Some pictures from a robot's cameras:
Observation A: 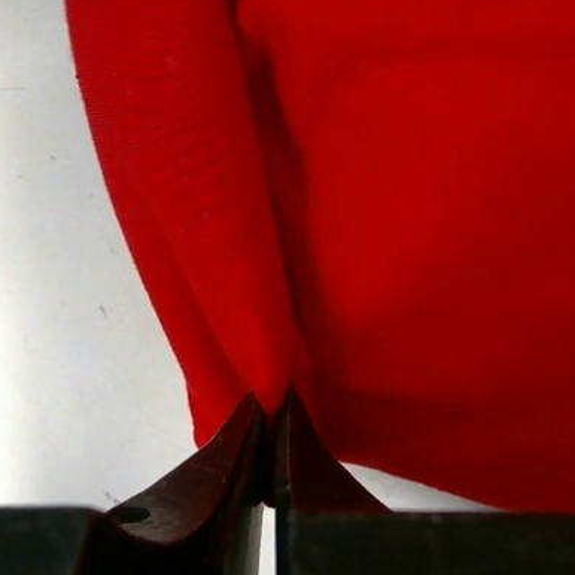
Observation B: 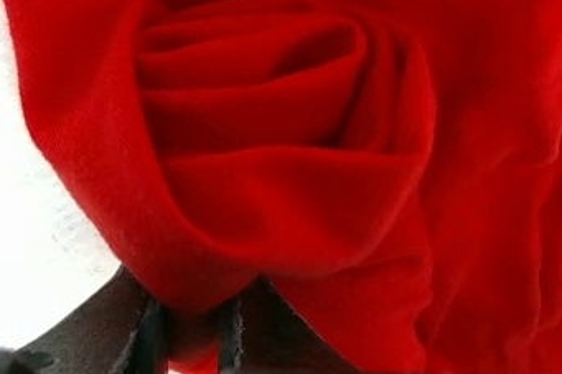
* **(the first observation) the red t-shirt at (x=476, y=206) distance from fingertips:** 2.8 inches
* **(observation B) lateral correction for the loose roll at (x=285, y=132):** Right
